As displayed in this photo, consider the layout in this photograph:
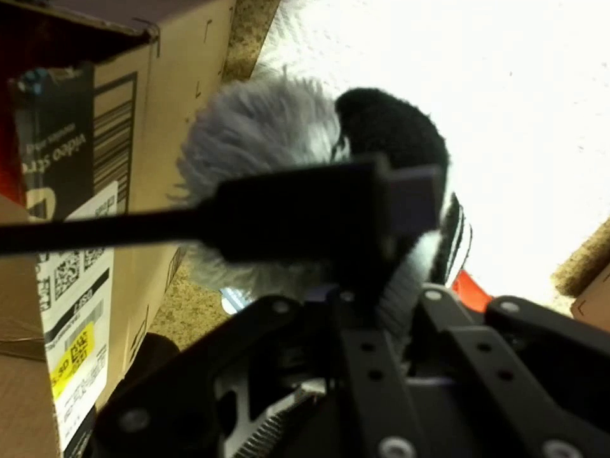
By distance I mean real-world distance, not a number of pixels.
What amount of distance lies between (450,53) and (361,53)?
0.07 meters

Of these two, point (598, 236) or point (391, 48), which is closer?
point (391, 48)

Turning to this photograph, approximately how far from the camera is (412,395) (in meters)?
0.10

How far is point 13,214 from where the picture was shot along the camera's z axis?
0.41 meters

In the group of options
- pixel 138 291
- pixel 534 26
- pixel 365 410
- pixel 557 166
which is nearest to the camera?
pixel 365 410

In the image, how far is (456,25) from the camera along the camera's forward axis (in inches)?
14.53

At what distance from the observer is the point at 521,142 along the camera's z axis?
418mm

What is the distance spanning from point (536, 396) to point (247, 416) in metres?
0.06

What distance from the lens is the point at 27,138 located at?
14.7cm

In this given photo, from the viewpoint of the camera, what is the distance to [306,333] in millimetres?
121

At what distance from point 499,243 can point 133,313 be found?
13.87 inches

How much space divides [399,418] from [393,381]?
12 millimetres

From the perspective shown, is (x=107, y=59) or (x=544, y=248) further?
(x=544, y=248)

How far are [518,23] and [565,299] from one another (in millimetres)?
296

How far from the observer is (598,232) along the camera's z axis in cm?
46.4

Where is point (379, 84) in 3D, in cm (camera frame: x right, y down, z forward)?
(6.2, -12.2, 39.6)

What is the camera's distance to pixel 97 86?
175 millimetres

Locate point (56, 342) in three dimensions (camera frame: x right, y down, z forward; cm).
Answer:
(-11.5, 5.2, 21.0)

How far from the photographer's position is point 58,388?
227 millimetres

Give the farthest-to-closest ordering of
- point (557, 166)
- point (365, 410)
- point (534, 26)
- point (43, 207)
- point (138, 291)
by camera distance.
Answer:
point (557, 166) → point (534, 26) → point (138, 291) → point (43, 207) → point (365, 410)

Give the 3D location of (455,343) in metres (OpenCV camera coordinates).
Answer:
(0.032, 0.025, 0.102)

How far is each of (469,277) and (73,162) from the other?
1.273ft
